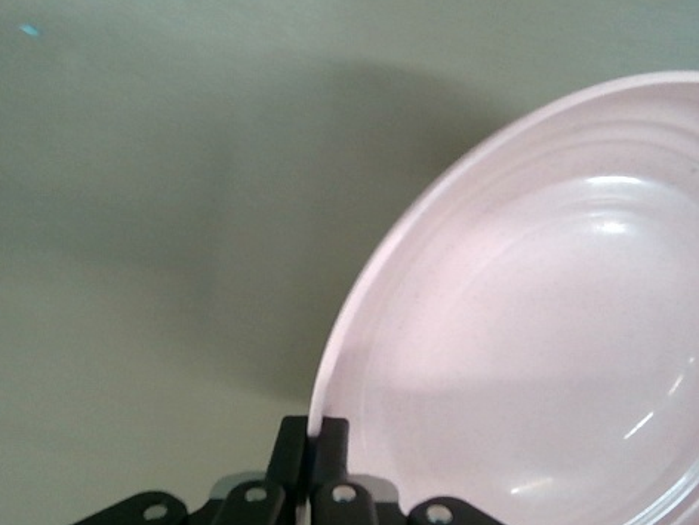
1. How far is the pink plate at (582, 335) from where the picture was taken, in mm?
200 mm
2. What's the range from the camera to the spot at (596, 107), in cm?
15.8 cm
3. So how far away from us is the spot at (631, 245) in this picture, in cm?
19.0 cm
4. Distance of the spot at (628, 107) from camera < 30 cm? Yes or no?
yes
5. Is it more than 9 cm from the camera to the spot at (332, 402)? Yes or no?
yes
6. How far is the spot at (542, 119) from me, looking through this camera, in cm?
15.5 cm
